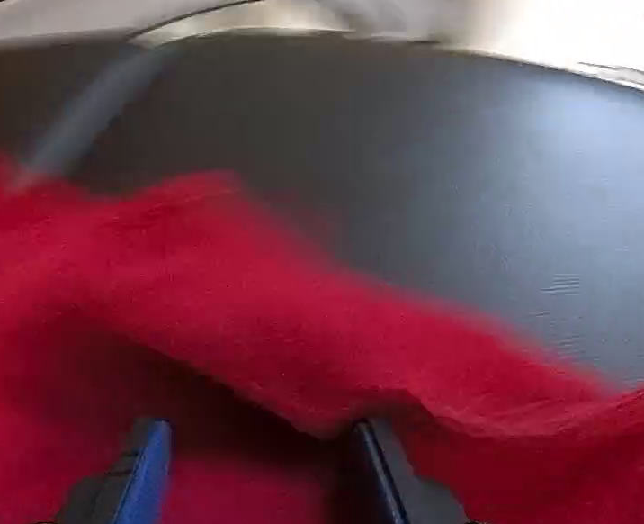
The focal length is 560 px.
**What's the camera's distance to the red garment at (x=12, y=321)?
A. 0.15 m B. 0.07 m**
A

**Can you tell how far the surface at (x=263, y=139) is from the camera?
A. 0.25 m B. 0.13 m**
A

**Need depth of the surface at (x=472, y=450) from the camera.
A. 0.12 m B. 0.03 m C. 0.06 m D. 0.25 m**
A

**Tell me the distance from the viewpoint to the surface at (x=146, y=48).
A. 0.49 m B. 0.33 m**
B

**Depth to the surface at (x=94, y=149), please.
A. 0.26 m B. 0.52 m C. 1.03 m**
A

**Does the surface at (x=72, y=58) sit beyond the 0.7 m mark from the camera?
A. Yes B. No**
B

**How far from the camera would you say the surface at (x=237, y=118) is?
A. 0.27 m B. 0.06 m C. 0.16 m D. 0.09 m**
A

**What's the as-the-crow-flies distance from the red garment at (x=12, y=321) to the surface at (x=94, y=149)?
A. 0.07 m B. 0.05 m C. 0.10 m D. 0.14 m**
D

